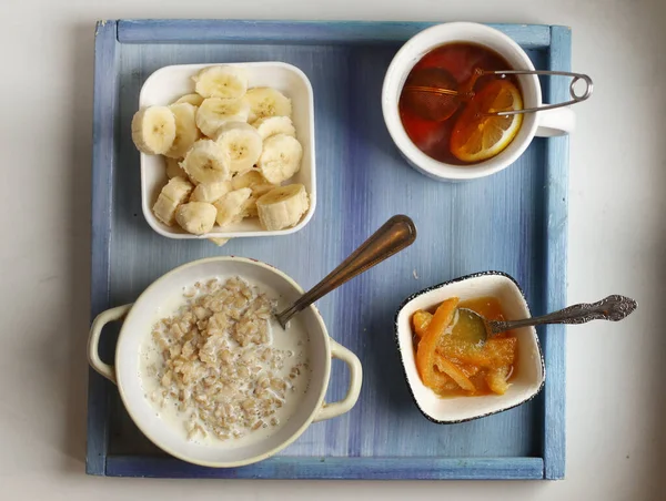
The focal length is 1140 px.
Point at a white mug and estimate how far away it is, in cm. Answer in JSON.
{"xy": [526, 84], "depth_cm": 72.8}
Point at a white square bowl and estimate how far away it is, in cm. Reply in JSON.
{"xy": [256, 75], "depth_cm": 75.3}
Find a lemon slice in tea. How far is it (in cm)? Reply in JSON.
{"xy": [486, 126], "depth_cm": 72.7}
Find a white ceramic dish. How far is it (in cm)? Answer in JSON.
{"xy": [143, 329], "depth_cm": 73.5}
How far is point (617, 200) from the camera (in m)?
0.803
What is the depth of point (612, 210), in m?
0.803
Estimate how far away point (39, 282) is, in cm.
79.3
